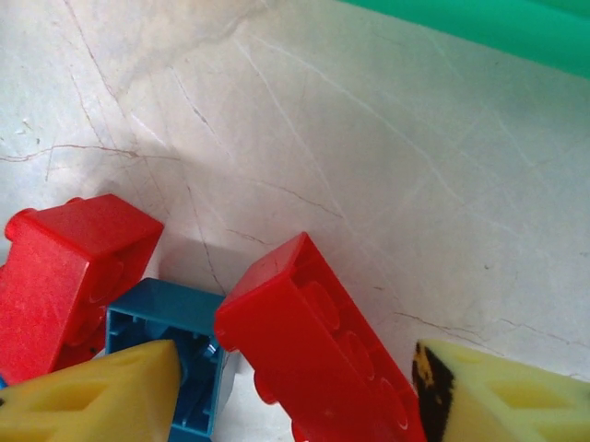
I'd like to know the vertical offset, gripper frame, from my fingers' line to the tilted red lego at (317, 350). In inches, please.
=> Offset is 0.7 inches up.
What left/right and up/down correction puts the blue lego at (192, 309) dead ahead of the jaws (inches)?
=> Jog 1.1 inches left and 0.3 inches up.
